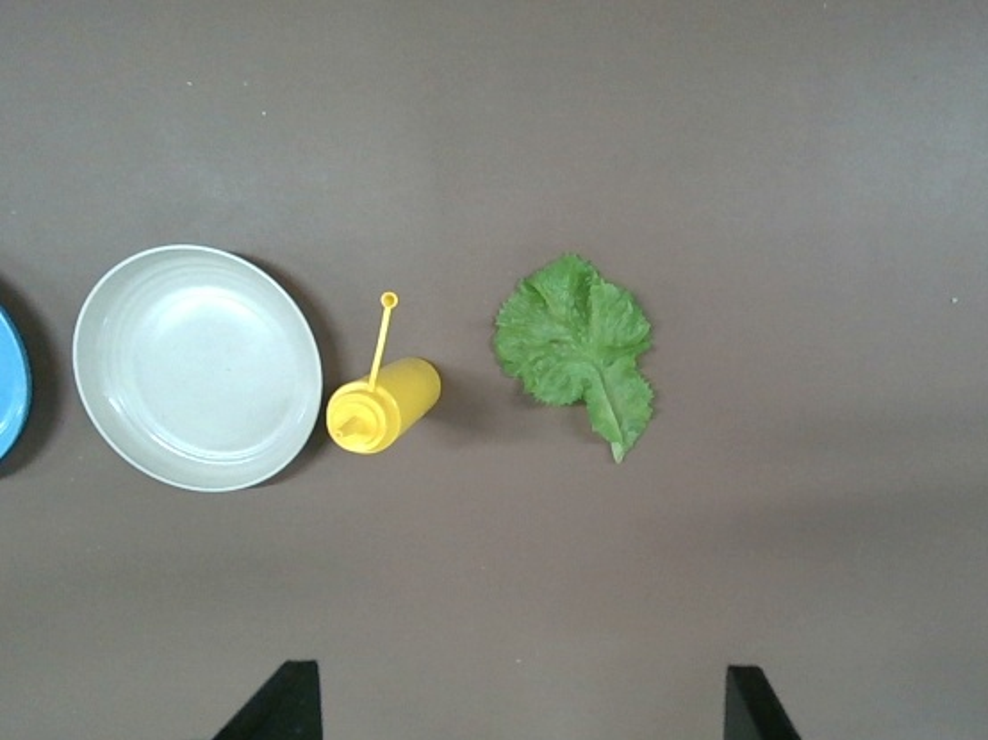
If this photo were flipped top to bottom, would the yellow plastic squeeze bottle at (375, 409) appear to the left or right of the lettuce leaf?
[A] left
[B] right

A

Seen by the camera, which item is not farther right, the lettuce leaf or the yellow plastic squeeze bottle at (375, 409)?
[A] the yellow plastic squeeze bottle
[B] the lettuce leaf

A

